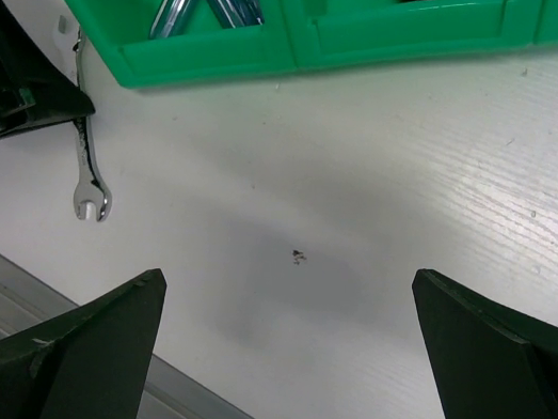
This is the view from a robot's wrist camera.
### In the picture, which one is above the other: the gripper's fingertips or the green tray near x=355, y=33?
The green tray near x=355, y=33.

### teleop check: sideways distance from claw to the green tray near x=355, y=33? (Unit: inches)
1.4 in right.

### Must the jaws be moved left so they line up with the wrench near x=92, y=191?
Yes.

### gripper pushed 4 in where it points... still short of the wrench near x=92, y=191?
Yes.

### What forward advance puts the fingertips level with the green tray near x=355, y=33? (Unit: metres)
0.134 m.

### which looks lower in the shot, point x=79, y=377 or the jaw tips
Point x=79, y=377.

